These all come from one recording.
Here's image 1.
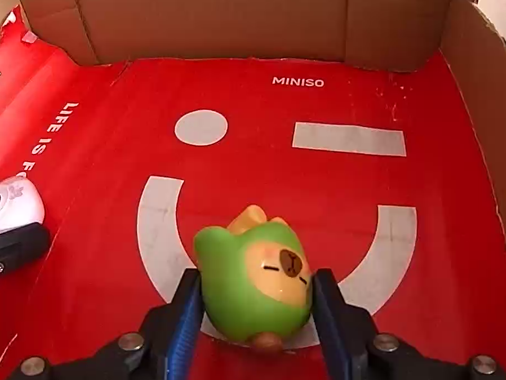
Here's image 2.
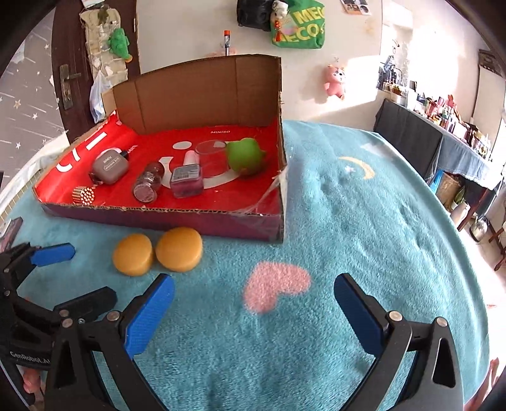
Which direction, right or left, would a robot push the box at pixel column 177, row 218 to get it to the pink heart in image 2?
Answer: Right.
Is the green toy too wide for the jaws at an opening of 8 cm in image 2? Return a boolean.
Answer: False
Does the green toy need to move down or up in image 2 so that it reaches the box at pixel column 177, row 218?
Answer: Down.
